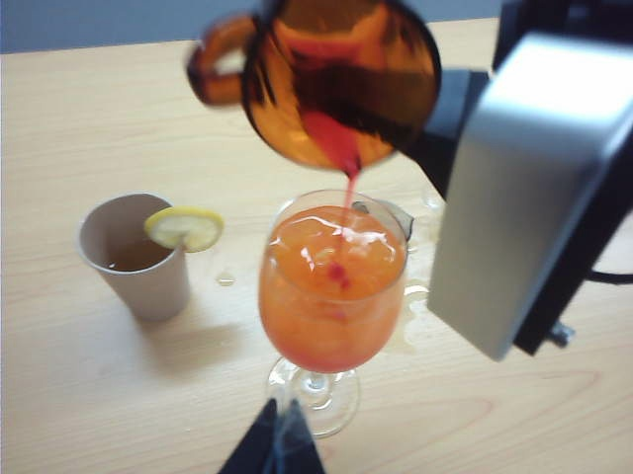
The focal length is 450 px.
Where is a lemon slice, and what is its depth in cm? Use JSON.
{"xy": [190, 226], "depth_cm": 32.2}
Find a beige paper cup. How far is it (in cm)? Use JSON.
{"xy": [143, 272], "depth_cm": 31.0}
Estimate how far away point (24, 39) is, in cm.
60.9
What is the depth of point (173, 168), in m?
0.50
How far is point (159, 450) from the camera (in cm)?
32.7
